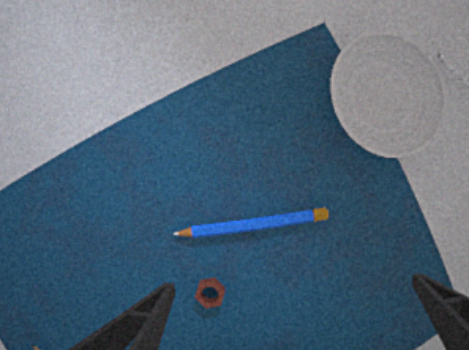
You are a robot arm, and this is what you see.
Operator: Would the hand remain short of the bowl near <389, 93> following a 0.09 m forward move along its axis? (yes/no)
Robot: Yes
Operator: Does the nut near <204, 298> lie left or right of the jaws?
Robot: left
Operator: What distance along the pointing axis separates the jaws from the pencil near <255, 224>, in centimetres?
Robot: 11.7
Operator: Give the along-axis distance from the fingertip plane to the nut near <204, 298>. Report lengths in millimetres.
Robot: 102
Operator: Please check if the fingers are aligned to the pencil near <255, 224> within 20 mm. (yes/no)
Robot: No
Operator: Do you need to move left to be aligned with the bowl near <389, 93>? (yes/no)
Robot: No
